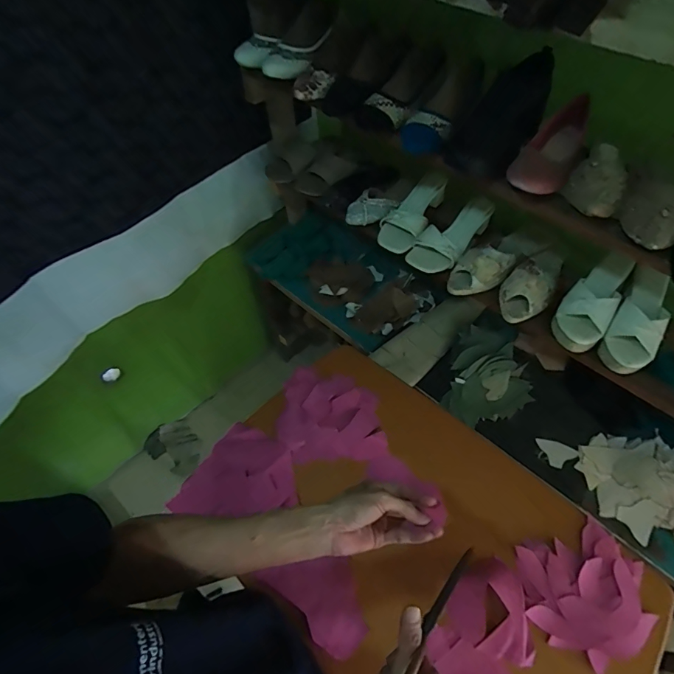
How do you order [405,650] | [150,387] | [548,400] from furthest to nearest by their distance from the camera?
[150,387]
[548,400]
[405,650]

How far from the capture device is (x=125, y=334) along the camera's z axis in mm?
1139

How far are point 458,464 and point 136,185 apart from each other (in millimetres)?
875

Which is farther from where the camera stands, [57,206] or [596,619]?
[57,206]

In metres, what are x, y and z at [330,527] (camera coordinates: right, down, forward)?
(-0.007, 0.209, 0.454)

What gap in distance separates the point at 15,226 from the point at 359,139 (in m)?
0.757

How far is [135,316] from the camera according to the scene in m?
1.126

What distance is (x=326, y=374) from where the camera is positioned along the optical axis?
854 mm

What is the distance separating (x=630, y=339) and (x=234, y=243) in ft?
3.222

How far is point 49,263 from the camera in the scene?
0.900 m

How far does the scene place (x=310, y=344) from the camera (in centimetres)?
163.0

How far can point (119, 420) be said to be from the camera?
1.390 meters

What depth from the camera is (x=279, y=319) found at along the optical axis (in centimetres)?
144.6

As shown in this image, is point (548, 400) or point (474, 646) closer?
point (474, 646)

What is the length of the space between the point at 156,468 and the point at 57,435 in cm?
34.2

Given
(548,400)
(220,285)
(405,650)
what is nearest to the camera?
(405,650)

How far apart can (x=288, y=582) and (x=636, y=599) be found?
537 mm

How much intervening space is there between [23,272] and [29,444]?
27.17 inches

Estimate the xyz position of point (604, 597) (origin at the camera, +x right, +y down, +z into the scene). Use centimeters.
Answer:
(41.2, 40.2, 63.7)

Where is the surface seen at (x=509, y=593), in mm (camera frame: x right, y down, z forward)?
(266, 395, 638)

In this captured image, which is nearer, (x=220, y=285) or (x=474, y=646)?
(x=474, y=646)

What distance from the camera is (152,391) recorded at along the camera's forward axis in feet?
4.446

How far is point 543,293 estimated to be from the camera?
2.462 ft
